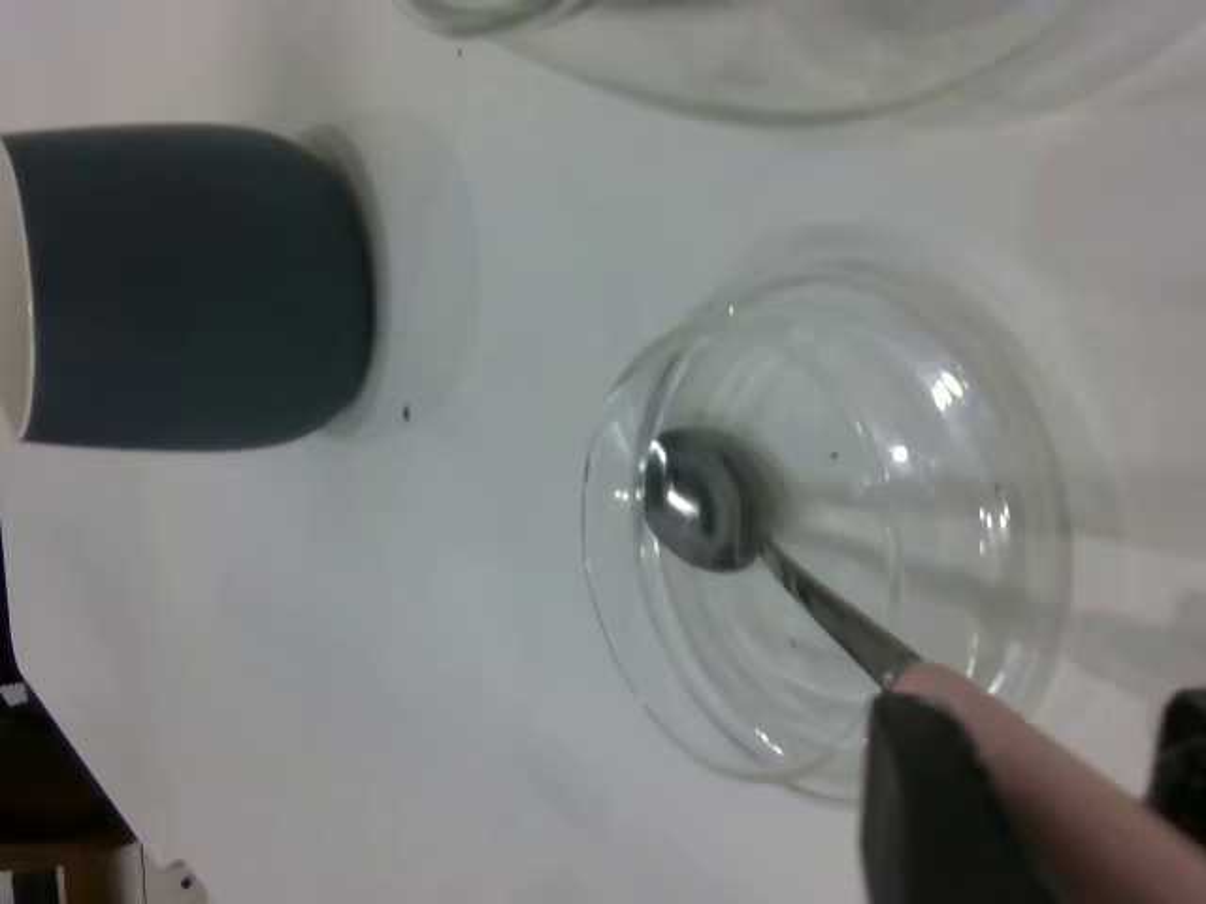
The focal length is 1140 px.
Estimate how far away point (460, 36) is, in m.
0.275
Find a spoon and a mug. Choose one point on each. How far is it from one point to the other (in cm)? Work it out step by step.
Spoon: pixel (705, 481), depth: about 21.0 cm
Mug: pixel (185, 277), depth: about 28.7 cm
Offset across the image: about 13.2 cm
Depth offset = 28.7 - 21.0 = 7.7 cm
Total distance = sqrt(offset across the image^2 + depth offset^2) = sqrt(13.2^2 + 7.7^2) = 15.3 cm
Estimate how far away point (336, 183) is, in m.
0.327
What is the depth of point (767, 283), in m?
0.202
